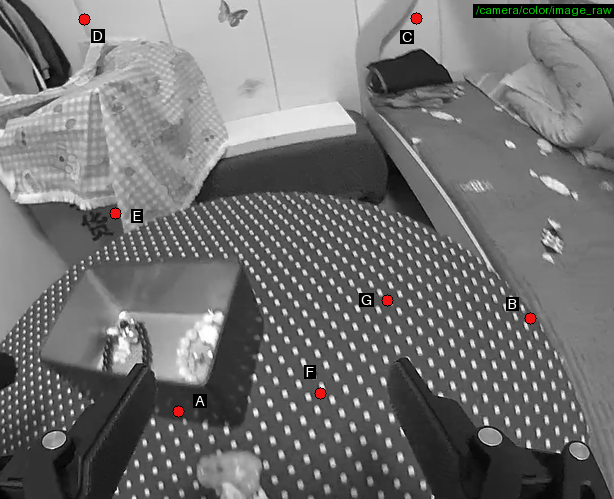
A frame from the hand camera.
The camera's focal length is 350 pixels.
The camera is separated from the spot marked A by 7.9 inches.
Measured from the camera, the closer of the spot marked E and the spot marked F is the spot marked F.
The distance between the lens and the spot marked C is 50.3 inches.
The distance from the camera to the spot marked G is 10.9 inches.
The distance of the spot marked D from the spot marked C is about 58.0 inches.
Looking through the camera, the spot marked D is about 40.6 inches away.
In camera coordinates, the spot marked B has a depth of 9.5 inches.
